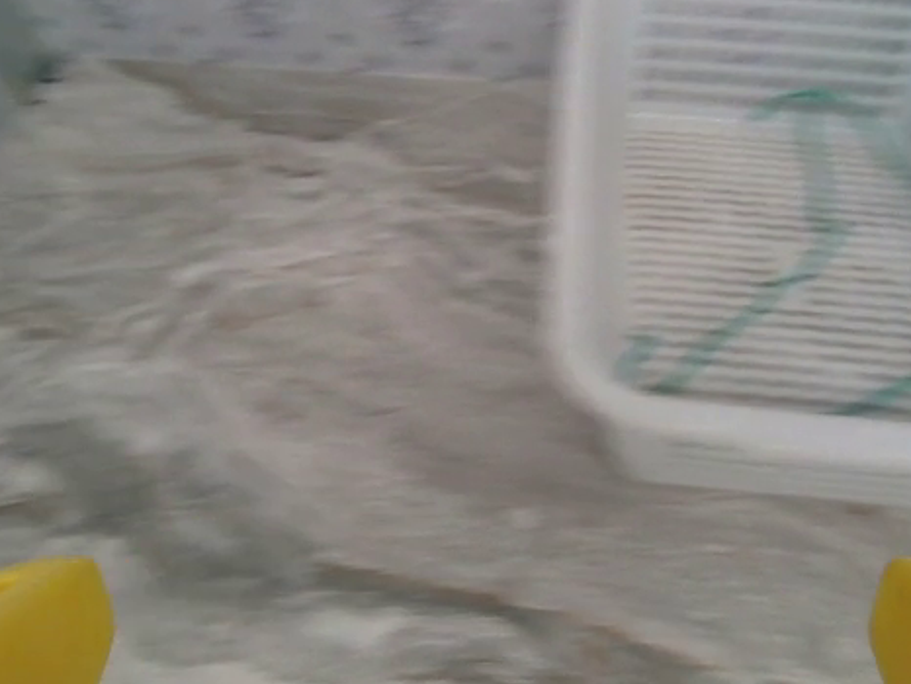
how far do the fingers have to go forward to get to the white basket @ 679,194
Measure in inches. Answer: About 15.0 inches.
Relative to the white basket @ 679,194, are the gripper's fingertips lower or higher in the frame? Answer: Lower.
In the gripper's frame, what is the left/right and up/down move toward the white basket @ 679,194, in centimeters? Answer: 11.5 centimeters to the right and 6.3 centimeters down.
